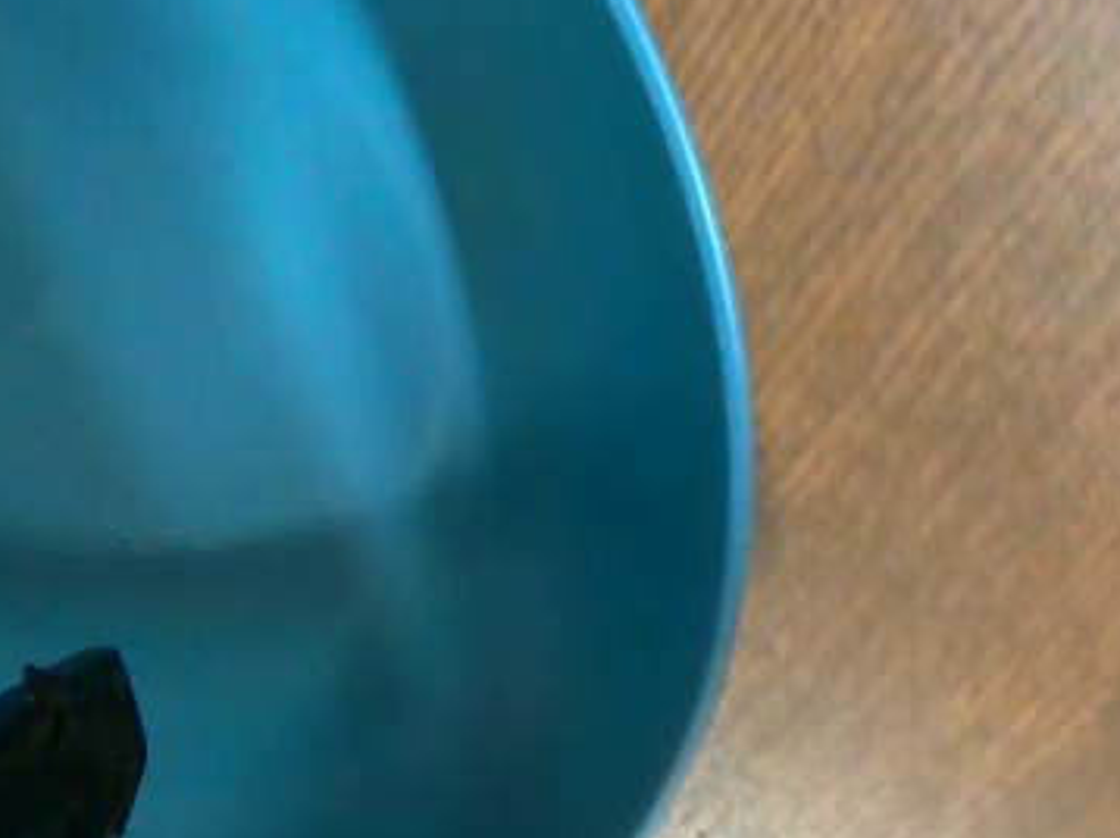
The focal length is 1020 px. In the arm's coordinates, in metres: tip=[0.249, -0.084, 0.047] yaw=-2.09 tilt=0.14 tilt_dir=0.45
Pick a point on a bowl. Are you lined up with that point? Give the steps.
Bowl: at (186, 326)
Spot straight below the gripper: (672, 447)
Offset right in the picture ≈ -0.071 m
Offset up in the picture ≈ 0.016 m
Picture right, in the arm's axes = (cos(yaw), sin(yaw)) = (cos(-2.09), sin(-2.09)) = (-0.496, -0.868)
Picture up, in the arm's axes = (-sin(yaw), cos(yaw)) = (0.868, -0.496)
Move = offset right · picture right + offset up · picture up = -0.071 · (-0.496, -0.868) + 0.016 · (0.868, -0.496) = (0.049, 0.054) m
Goal = tip + move = (0.249, -0.084) + (0.049, 0.054) = (0.298, -0.030) m
Distance to move = √(0.049² + 0.054²) = 0.073 m
Lined up (within 0.02 m)? 0.073 ≥ 0.02, so no
